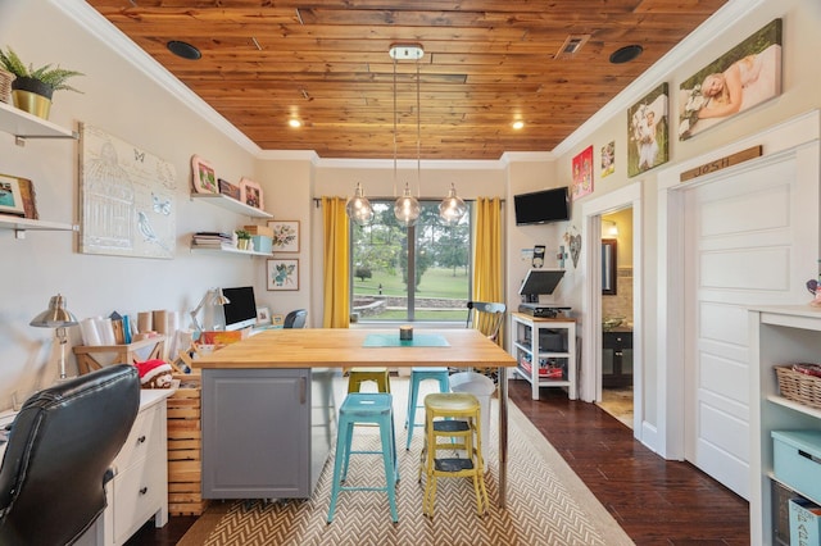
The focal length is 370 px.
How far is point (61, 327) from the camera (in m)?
1.649
